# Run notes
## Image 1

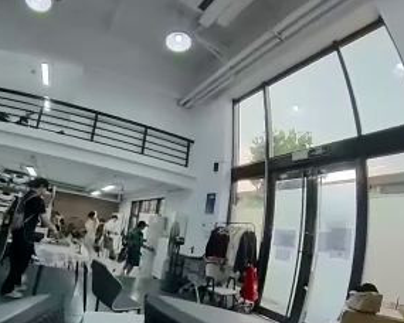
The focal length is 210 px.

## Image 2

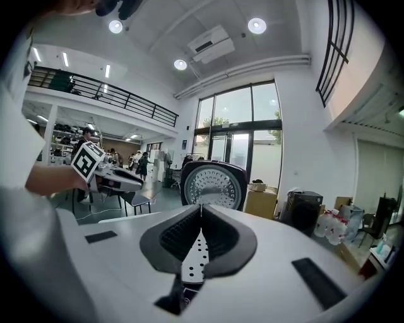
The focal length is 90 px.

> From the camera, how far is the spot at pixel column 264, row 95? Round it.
That's 2.7 m.
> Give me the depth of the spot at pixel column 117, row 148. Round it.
5.3 m.
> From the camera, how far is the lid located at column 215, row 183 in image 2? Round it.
I'd say 0.4 m.
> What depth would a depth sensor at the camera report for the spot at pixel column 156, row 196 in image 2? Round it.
Roughly 2.8 m.
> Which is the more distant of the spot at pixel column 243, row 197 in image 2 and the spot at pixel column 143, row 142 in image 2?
It's the spot at pixel column 143, row 142 in image 2.
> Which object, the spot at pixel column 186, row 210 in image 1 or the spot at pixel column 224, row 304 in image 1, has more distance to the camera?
It's the spot at pixel column 186, row 210 in image 1.
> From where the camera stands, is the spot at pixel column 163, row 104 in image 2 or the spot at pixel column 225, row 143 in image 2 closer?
the spot at pixel column 225, row 143 in image 2
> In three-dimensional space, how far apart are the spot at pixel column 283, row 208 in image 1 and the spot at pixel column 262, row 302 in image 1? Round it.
Straight line: 1.6 m.
